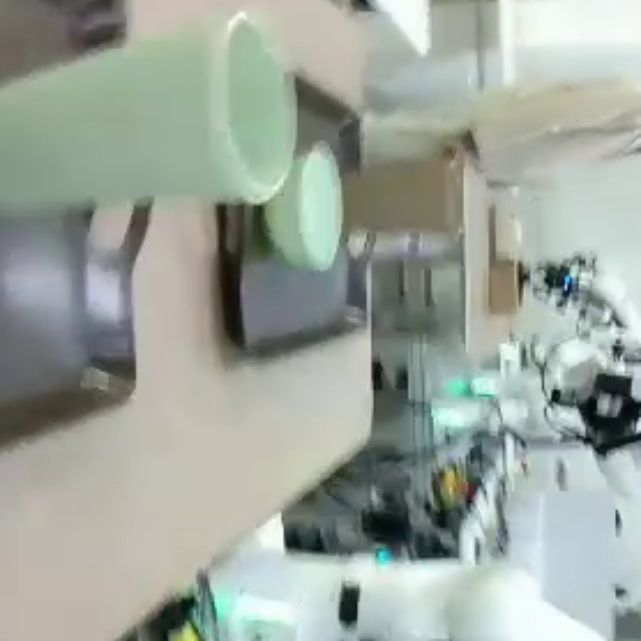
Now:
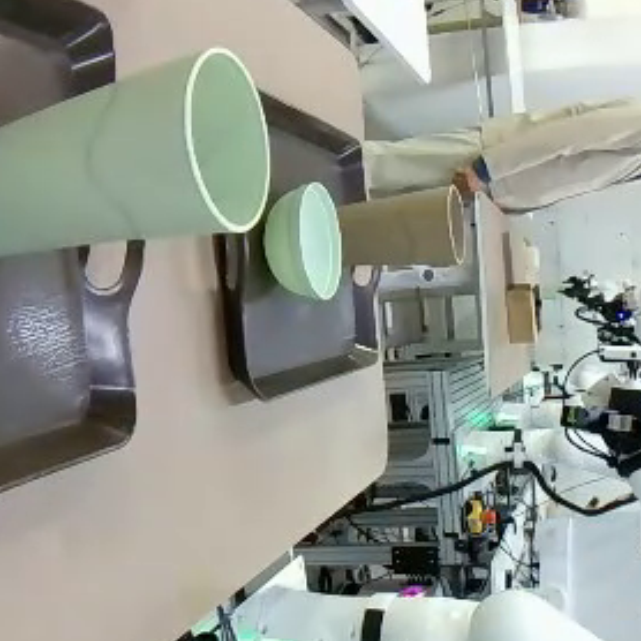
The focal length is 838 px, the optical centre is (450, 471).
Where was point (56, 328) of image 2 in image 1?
[57, 288]
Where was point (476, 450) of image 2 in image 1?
[451, 418]
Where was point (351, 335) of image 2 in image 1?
[343, 303]
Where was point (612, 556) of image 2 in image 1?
[582, 532]
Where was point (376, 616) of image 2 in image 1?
[355, 592]
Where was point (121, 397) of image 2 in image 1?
[121, 359]
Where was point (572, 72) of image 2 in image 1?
[566, 47]
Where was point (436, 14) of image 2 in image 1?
out of view
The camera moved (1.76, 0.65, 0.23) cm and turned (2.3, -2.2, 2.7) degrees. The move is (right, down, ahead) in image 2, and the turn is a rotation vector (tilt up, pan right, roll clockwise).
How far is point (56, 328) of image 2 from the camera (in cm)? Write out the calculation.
In image 1: (57, 288)
Lens distortion: too large to triangulate
Depth ~ 46.4 cm
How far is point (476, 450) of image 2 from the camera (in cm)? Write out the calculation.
In image 1: (451, 418)
Lens distortion: small
Without the rotation = (451, 418) rotated by (-2.3, 2.2, -2.7) degrees = (481, 451)
Disparity in x = 481 - 476 = 5 px, too small to triangulate
Depth ~ 257.9 cm
